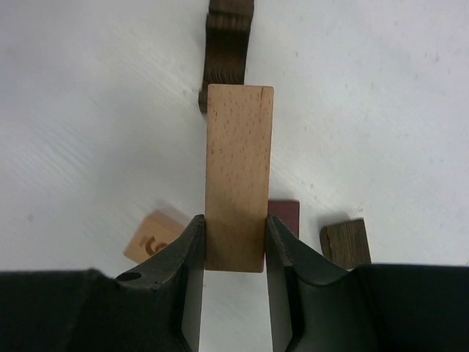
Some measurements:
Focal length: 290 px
Operator: Give me the width of the long tan plank at column 239, row 109, please.
Options: 28 millimetres | 8 millimetres | 15 millimetres
Robot: 28 millimetres
Operator: Could you tell me how long the long tan plank at column 239, row 109 is in the real world?
Options: 86 millimetres | 230 millimetres | 377 millimetres | 140 millimetres
Robot: 86 millimetres
